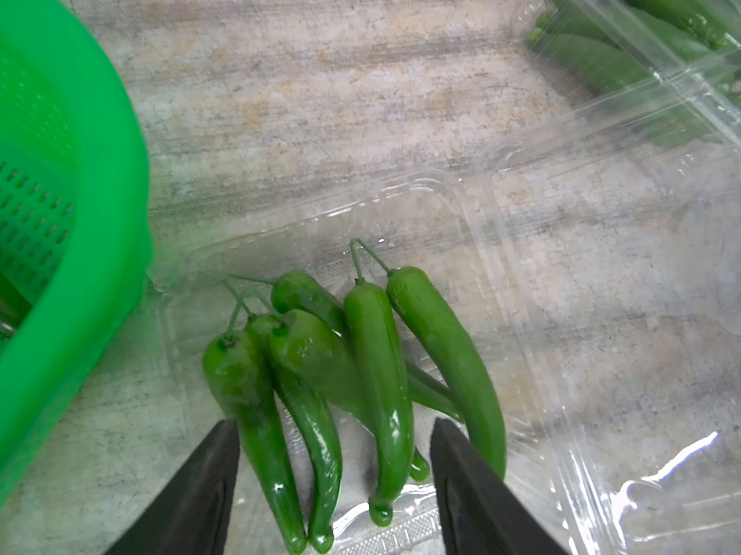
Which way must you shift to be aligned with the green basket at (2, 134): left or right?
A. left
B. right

A.

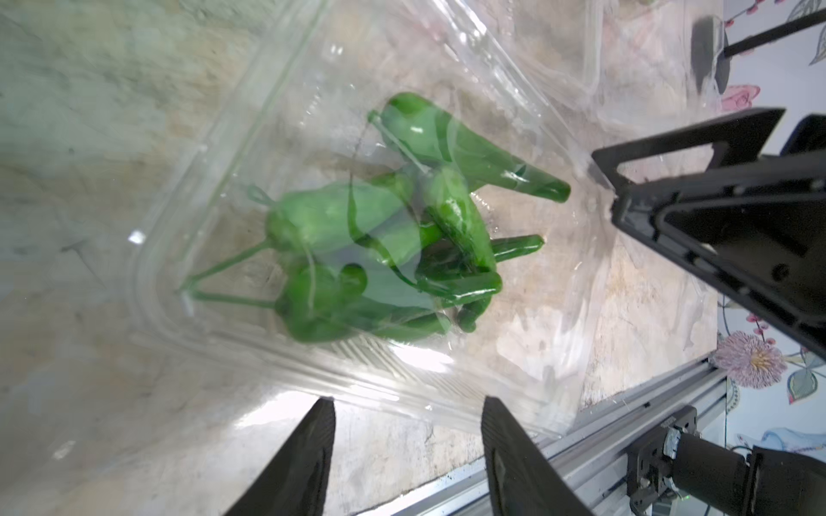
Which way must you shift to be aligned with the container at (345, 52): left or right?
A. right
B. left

B.

